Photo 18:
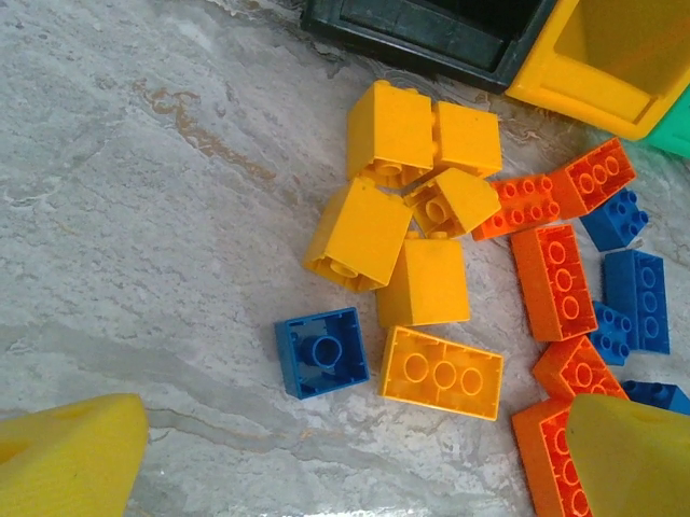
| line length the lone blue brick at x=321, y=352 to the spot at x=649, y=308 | 8.8 inches |
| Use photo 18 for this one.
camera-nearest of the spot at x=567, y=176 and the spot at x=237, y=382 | The spot at x=237, y=382 |
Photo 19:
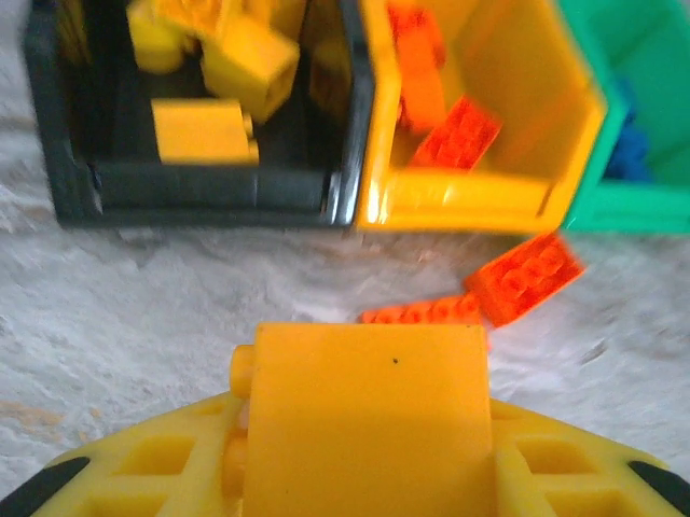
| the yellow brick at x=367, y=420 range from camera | 2.6 inches |
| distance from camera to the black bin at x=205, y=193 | 6.8 inches |
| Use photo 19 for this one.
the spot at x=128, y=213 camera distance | 6.5 inches |
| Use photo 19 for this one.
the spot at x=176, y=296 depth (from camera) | 7.5 inches |
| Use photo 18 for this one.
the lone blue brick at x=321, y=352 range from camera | 7.2 inches |
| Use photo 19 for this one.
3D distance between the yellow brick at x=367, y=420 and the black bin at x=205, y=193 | 5.2 inches |
